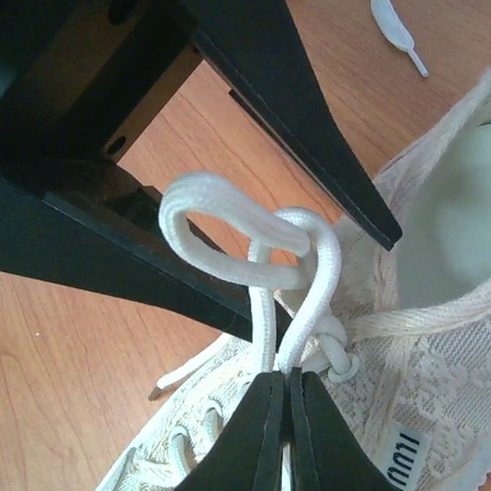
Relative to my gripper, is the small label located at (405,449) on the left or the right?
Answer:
The answer is right.
